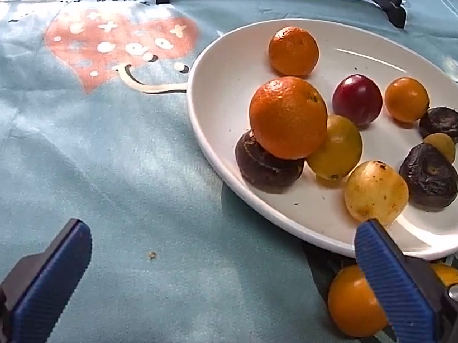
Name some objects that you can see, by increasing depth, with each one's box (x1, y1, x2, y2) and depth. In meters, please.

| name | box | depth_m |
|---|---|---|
| orange fruit | [327, 265, 388, 337] | 0.135 |
| orange fruit | [249, 76, 327, 159] | 0.173 |
| yellow fruit | [344, 161, 409, 226] | 0.173 |
| yellow fruit | [306, 115, 363, 181] | 0.196 |
| yellow fruit | [423, 132, 456, 163] | 0.217 |
| orange fruit | [384, 77, 430, 124] | 0.245 |
| orange fruit | [268, 26, 319, 76] | 0.281 |

